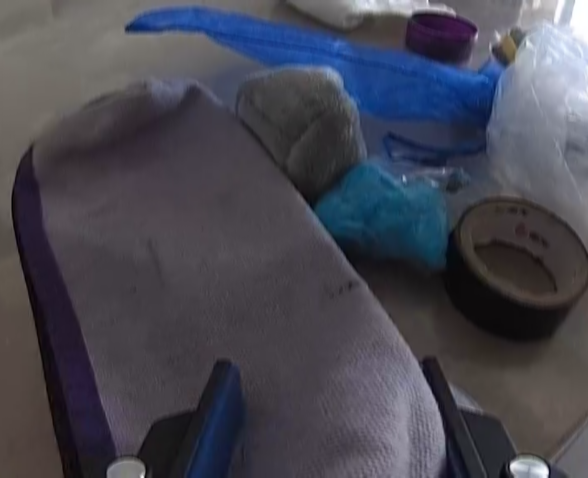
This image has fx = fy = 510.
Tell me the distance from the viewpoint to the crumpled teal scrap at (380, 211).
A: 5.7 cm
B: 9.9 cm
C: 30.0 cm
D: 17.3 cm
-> D
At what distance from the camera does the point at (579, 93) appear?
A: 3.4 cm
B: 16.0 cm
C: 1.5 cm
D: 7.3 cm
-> B
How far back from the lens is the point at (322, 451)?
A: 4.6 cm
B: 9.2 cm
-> B
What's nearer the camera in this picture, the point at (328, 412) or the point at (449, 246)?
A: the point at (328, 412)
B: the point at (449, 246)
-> A
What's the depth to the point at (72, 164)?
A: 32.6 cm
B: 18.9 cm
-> B
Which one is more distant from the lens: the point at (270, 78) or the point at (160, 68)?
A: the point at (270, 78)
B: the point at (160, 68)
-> B
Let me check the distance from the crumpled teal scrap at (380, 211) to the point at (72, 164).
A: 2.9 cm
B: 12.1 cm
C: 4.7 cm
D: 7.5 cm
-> B
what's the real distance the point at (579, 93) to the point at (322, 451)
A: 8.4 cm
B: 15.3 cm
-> B
